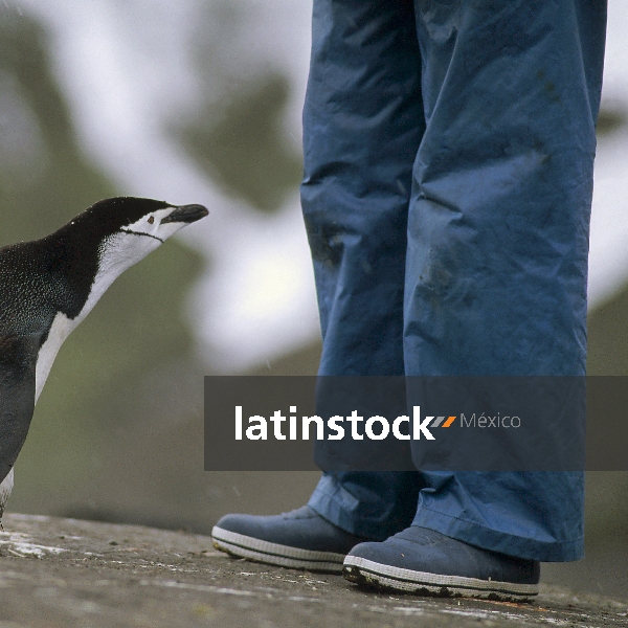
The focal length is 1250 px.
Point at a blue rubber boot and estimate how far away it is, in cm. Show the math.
Pixel: (441, 567)
Edges: (346, 557), (539, 580)
Size in pixels = √((539 - 346)² + (580 - 557)²) = 194 px
Actual size ≈ 29.1 cm
Depth = focal length · actual size / size in pixels = 1250 · 29.1 / 194 = 187.5 cm
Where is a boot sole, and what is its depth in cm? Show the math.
Pixel: (432, 583)
Edges: (342, 570), (535, 596)
Size in pixels = √((535 - 342)² + (596 - 570)²) = 195 px
Actual size ≈ 28.9 cm
Depth = focal length · actual size / size in pixels = 1250 · 28.9 / 195 = 185.3 cm
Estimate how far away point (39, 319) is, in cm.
214.4
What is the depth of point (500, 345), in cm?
193.6
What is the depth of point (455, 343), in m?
1.966
